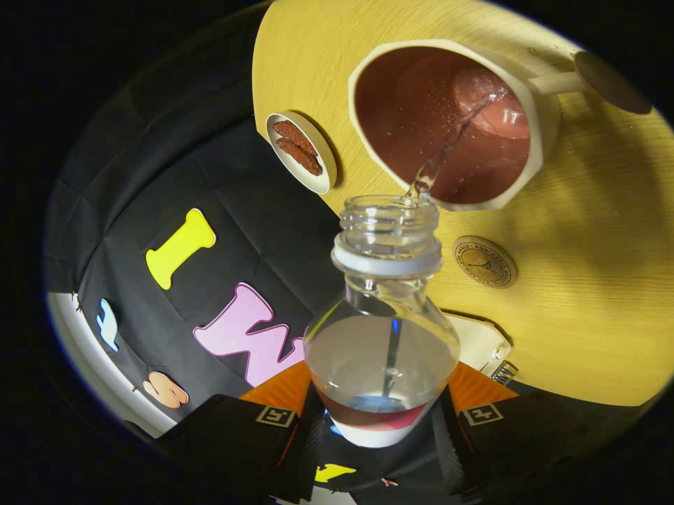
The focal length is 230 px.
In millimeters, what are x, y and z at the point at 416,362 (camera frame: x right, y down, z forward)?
(27, 46, 71)

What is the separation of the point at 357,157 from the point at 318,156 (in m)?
0.088

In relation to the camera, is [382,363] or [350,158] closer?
[382,363]

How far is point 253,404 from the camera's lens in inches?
2.88

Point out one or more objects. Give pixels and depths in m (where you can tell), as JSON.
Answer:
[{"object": "bottle", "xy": [382, 337], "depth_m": 0.075}, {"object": "thin clear stream", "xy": [449, 144]}, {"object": "table", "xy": [600, 266]}]

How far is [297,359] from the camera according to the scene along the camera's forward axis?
65.0 cm

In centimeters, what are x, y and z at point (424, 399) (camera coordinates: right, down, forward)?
(3.2, 6.9, 7.0)

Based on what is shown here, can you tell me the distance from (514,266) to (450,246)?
109mm

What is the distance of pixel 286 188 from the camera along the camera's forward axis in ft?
2.299

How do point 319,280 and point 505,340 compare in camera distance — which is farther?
point 319,280

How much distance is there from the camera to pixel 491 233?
0.215 m

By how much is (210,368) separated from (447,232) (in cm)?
88.2

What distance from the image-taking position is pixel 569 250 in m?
0.125

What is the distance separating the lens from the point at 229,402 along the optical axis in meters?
0.071

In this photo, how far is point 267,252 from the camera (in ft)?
2.217

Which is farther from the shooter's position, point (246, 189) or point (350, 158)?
point (246, 189)

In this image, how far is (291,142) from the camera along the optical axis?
0.395 metres

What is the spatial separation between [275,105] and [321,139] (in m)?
0.182
